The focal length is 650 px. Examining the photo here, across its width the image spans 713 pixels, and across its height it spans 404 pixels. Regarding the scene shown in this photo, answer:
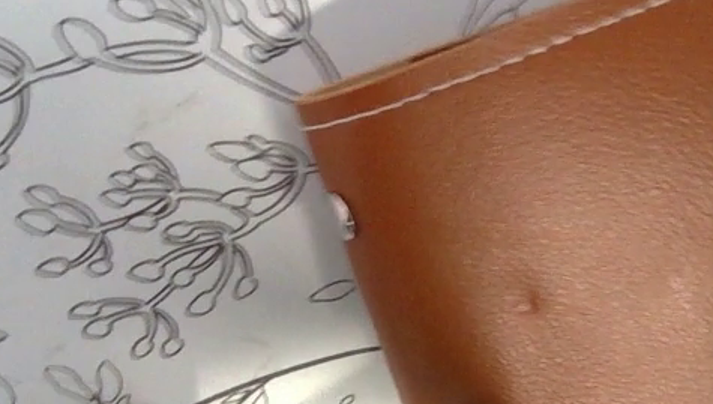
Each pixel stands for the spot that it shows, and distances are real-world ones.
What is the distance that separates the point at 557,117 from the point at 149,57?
0.167ft

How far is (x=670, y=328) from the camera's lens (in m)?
0.090

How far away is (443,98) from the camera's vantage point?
78 millimetres

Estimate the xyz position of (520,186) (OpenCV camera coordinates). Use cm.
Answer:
(2.0, -0.2, 8.2)

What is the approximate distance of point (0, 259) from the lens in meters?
0.084

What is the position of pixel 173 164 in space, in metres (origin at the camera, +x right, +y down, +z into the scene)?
(-0.024, -0.005, 0.086)

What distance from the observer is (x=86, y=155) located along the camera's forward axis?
83 millimetres

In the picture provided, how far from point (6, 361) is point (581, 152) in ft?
0.268

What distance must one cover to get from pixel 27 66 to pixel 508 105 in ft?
0.191

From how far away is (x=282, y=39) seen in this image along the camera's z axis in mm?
85

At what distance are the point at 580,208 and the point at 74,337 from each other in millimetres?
71

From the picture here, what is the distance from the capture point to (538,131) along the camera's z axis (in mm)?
80

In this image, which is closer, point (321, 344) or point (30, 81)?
point (30, 81)

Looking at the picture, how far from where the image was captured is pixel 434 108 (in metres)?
0.079

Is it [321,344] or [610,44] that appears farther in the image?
[321,344]

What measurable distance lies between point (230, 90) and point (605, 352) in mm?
63

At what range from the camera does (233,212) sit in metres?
0.090

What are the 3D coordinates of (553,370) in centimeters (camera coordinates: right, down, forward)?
(2.8, 2.4, 9.1)

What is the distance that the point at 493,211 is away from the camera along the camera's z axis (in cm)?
8.3

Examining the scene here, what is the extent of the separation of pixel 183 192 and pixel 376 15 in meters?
0.035
